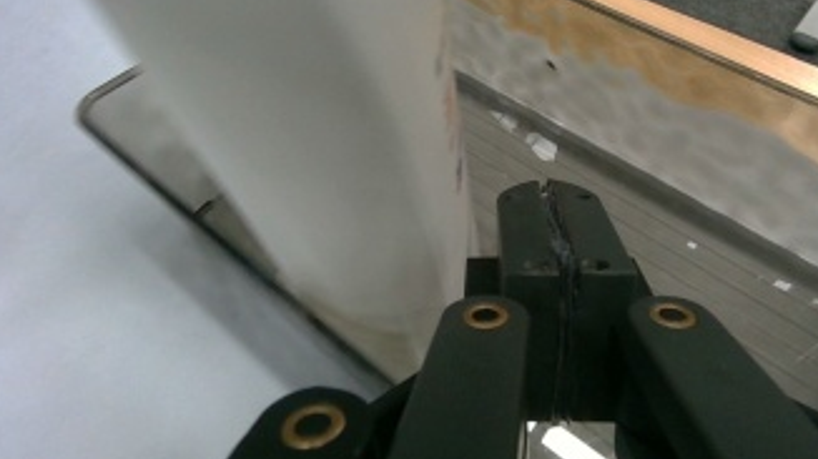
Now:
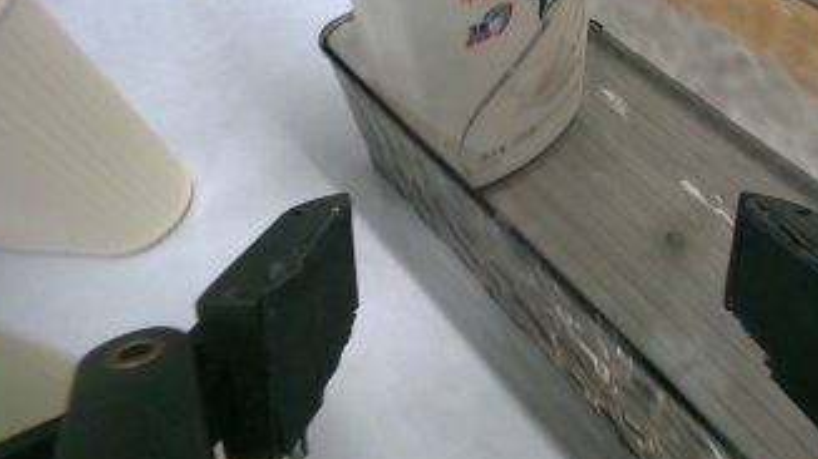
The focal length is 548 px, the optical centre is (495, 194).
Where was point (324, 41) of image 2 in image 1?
[84, 113]
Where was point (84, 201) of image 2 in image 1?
out of view
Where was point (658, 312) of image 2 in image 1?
hidden
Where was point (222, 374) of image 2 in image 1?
on the gripper
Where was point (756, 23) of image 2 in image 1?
[549, 31]
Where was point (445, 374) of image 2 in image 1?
hidden
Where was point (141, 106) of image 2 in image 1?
out of view
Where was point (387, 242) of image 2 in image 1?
[211, 313]
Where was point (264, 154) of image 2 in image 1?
[68, 240]
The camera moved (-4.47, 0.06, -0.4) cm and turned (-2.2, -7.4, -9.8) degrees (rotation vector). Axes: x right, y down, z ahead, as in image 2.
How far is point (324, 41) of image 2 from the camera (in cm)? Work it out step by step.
Same point in image 1: (84, 113)
Lens distortion: small
Corrected for the turn = (84, 113) rotated by (2.2, 7.4, 9.8) degrees = (202, 41)
Disparity in x = 202 − 324 = -122 px
Pixels from centre = 202 − 495 = -293 px
Depth = (focal length × move right − pixels from centre × move ahead) / disparity = (548 × (-4.47) − (-293) × (-0.4)) / (-122) = (-2449.56 − 117.2) / (-122) = -2566.76 / (-122) = 21.0 cm
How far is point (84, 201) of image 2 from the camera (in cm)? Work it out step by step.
Same point in image 1: out of view, so can't triangulate
Estimated depth ≈ 21.3 cm
